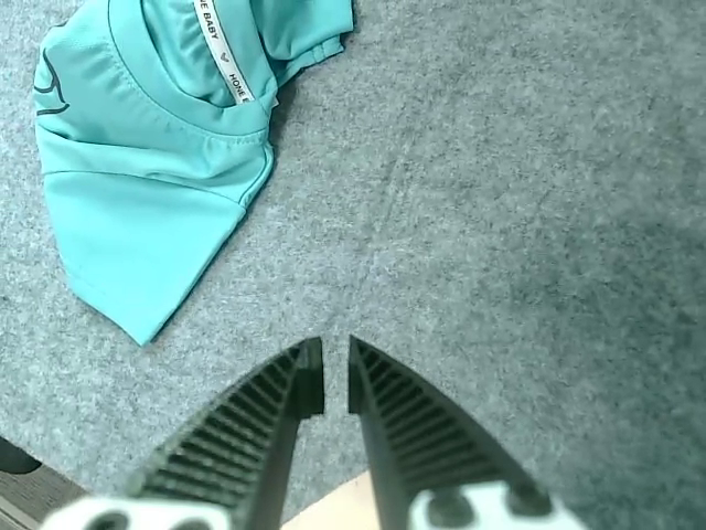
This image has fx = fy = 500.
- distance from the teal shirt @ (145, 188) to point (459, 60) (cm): 20.1
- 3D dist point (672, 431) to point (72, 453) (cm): 32.7
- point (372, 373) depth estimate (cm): 11.7
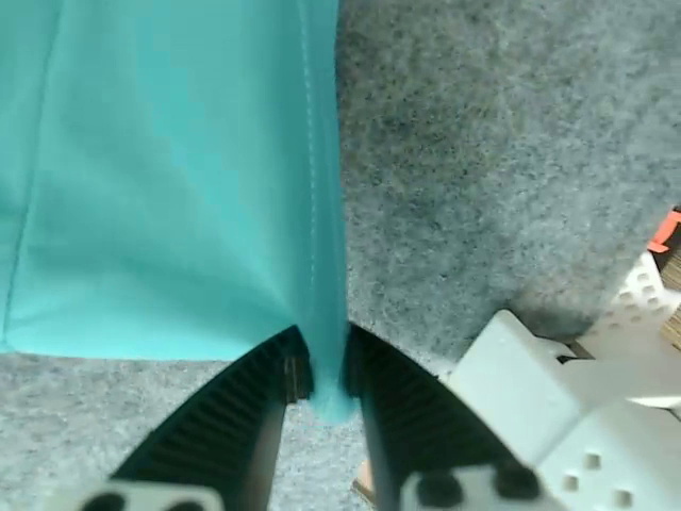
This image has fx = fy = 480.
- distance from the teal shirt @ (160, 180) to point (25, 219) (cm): 3.7
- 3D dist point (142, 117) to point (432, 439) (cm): 10.3
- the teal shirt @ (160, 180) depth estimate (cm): 13.2
